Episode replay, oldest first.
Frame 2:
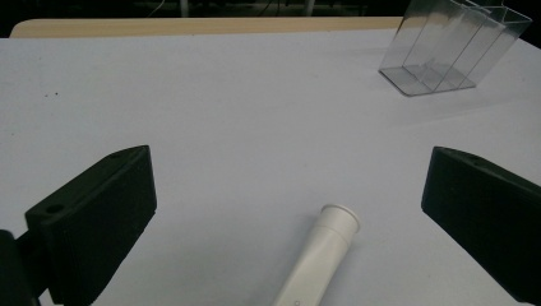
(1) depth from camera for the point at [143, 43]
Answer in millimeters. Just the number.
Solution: 317
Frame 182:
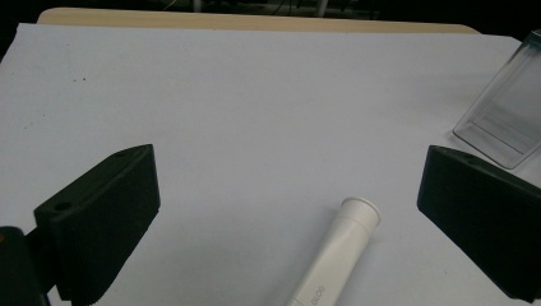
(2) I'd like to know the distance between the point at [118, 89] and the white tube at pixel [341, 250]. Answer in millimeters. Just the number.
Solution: 229
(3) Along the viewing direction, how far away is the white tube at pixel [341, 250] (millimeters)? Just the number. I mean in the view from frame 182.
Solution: 160
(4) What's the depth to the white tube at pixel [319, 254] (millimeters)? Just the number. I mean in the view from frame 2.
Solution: 156
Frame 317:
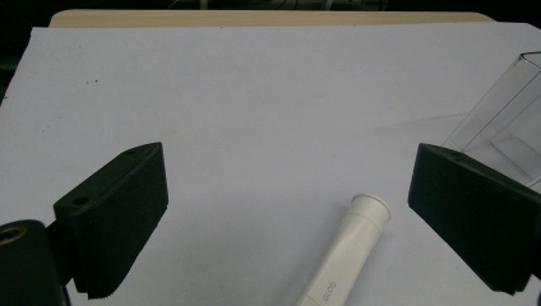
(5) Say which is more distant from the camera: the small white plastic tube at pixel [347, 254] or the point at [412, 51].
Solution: point at [412, 51]
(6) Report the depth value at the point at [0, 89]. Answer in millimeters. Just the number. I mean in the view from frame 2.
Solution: 235
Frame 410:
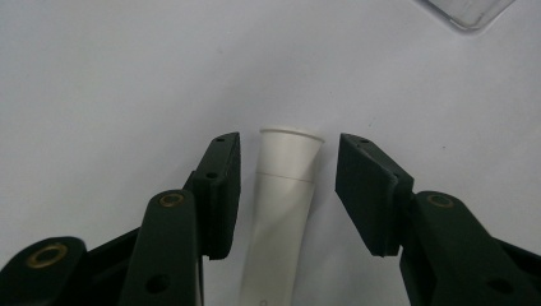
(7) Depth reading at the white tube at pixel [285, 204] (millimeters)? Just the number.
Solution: 89
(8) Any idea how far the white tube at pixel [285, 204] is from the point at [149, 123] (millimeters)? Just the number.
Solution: 84
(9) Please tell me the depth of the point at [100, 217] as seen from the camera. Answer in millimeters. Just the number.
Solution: 131
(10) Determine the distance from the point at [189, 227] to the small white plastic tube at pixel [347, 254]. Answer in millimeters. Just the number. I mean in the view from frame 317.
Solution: 99
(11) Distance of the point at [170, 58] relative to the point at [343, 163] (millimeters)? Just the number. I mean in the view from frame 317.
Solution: 211
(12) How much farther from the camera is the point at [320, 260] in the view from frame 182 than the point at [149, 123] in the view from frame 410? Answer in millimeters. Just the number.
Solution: 21
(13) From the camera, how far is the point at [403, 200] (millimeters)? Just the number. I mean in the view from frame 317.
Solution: 213
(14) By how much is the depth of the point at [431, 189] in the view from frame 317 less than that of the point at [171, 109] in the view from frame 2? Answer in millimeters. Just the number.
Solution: 158
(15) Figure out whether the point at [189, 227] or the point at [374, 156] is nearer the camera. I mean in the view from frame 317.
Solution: point at [189, 227]
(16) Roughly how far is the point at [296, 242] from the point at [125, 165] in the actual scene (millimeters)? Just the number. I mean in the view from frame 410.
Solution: 92
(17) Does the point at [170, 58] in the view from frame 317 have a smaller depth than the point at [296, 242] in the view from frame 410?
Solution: no
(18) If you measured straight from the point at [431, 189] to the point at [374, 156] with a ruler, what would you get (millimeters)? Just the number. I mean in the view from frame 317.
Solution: 154
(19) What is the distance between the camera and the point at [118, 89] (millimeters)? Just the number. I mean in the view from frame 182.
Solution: 248
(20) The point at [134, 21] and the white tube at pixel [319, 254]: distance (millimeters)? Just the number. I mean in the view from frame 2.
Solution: 407
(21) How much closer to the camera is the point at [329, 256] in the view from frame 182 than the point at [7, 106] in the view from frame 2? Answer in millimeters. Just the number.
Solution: 66
